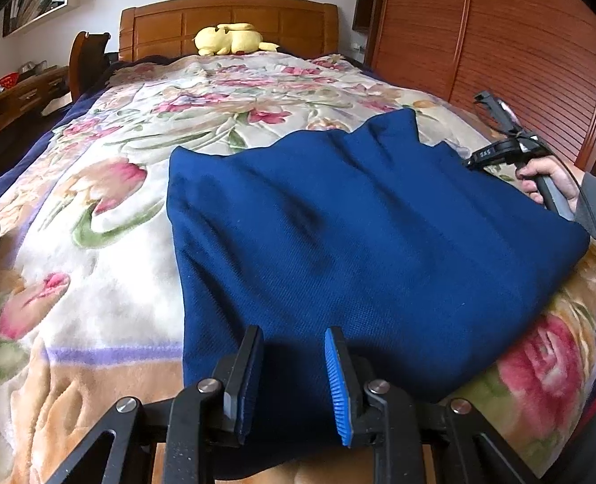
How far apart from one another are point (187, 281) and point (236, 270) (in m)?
0.029

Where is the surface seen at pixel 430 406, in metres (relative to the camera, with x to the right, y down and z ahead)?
(0.041, 0.050, 0.066)

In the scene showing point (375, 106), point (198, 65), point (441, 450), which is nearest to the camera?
point (441, 450)

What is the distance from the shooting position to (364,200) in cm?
21.9

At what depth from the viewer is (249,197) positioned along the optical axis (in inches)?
8.39

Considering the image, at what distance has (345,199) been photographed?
22.2 cm

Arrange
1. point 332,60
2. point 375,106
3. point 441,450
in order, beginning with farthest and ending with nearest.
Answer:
1. point 332,60
2. point 375,106
3. point 441,450

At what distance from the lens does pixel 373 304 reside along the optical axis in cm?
14.6

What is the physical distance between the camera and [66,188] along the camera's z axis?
278 mm

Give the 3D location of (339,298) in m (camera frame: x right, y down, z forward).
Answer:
(0.023, 0.031, 0.147)

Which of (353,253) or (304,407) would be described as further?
(353,253)

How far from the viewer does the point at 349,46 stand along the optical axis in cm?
159.9

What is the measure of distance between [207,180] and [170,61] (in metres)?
1.476

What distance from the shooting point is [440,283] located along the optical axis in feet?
0.519

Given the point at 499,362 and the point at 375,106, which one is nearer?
the point at 499,362

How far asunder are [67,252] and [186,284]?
0.551ft

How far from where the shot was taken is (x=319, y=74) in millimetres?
1017

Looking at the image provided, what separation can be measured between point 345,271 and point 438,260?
7.1 cm

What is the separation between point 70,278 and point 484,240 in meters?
0.347

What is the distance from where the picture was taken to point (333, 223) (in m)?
0.201

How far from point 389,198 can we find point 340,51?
76.56 inches

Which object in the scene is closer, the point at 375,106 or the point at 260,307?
the point at 260,307

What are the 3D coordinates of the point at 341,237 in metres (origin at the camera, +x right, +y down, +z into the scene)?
(0.030, -0.003, 0.188)
